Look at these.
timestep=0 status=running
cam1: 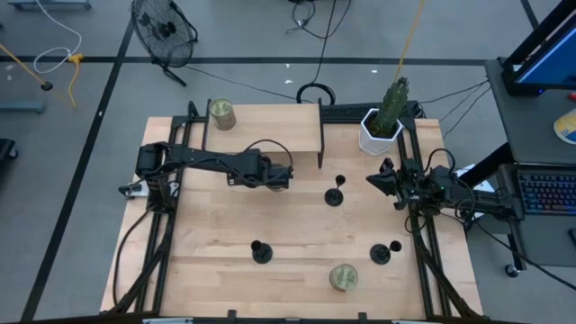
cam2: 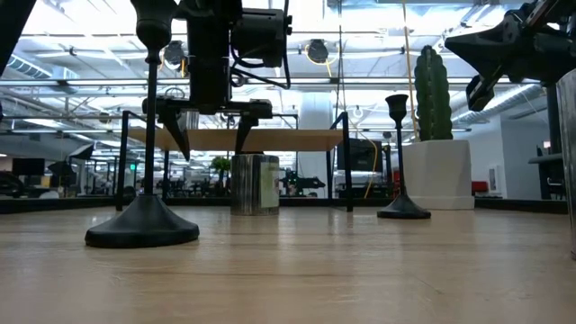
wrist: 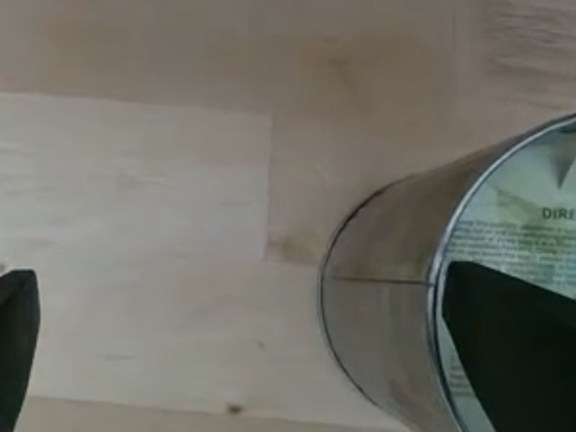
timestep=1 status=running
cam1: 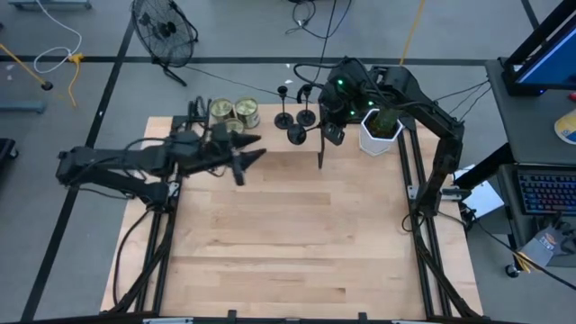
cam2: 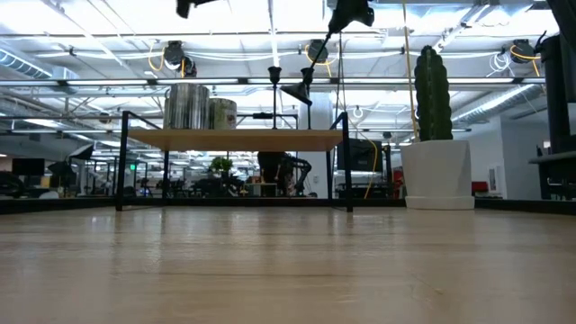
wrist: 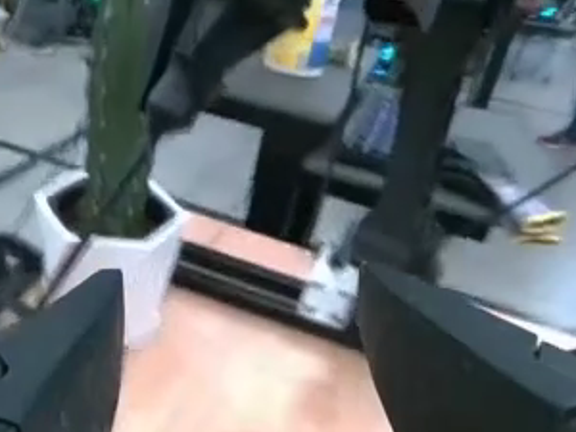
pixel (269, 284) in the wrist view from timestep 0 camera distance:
0.197 metres
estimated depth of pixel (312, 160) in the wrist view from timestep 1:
1.016 metres
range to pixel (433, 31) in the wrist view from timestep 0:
0.209 metres
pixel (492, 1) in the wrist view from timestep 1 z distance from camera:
0.490 metres
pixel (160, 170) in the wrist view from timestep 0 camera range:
0.195 metres
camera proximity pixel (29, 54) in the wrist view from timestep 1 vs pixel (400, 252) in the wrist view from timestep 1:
Pixel (400, 252) in the wrist view from timestep 1
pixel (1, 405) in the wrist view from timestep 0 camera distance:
0.086 metres
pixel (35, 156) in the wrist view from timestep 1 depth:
2.746 metres
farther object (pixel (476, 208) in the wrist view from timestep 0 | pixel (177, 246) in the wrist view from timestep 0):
Pixel (177, 246) in the wrist view from timestep 0
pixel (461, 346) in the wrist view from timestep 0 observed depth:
0.109 metres
